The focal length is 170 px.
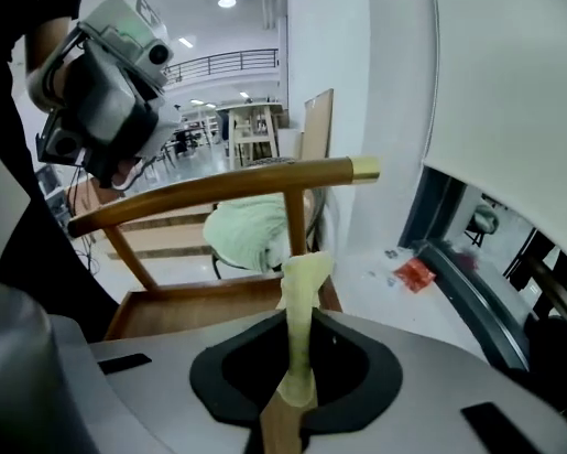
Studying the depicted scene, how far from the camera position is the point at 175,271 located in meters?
1.072

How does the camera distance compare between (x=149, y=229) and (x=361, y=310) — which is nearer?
(x=361, y=310)

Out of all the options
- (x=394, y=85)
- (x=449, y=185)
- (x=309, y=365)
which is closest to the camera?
(x=309, y=365)

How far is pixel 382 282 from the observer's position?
475 millimetres

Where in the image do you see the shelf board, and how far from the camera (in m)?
(189, 304), 0.190 m

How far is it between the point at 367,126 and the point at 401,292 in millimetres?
506

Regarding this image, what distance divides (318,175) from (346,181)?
2.8 cm

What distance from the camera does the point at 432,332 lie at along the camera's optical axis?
31.1cm

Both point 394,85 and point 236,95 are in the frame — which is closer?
point 394,85

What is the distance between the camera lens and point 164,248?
116.0cm

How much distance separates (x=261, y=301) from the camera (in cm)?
18.6

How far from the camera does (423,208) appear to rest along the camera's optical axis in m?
0.485

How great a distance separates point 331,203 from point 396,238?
0.317m

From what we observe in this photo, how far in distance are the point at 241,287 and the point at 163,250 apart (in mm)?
1313

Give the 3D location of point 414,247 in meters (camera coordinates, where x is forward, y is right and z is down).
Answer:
(0.547, 0.520, 0.082)

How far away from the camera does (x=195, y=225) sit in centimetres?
137.5

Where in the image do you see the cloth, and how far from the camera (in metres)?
[304, 279], 0.098 metres

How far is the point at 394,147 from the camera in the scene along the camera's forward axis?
0.387 metres

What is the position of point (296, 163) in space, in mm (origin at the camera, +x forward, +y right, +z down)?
(144, 11, -57)
